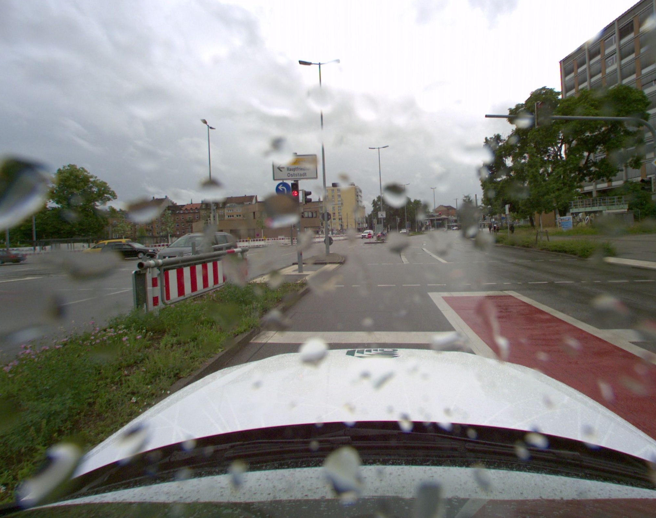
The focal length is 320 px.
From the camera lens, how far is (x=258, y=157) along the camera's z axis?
1188 centimetres

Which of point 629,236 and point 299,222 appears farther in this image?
point 299,222

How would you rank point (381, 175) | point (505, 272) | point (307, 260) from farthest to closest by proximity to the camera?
point (381, 175)
point (307, 260)
point (505, 272)

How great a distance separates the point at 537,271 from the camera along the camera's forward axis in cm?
1012

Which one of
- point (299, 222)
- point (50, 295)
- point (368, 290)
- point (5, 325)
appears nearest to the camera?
point (5, 325)

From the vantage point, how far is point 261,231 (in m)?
59.6

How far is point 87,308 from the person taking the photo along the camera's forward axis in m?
7.91

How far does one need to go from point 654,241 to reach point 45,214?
3955 inches

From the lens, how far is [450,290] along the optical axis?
7656mm

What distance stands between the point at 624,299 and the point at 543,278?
296 centimetres

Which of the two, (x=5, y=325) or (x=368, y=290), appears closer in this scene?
(x=5, y=325)

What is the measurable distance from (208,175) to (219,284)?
88.5 ft

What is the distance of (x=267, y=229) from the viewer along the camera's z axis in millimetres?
60147

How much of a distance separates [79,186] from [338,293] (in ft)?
304

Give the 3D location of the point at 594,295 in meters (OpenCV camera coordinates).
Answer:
(5.71, 0.80, 6.21)

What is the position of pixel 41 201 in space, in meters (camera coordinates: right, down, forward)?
(-65.83, -13.65, 81.86)

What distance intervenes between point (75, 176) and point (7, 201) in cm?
1228

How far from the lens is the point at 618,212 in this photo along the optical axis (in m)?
27.0

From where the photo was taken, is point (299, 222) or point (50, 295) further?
point (299, 222)

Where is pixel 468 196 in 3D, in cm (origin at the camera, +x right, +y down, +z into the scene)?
(2263, -986, 4758)

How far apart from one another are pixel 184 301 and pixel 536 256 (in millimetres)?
16143

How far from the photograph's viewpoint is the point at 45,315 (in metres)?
5.46

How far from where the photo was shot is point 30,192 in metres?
84.1
